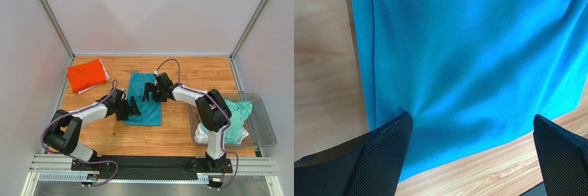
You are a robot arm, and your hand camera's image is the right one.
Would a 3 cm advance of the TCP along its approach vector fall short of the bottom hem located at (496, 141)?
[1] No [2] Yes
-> 1
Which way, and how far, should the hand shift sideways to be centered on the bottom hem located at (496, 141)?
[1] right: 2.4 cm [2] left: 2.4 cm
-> 1
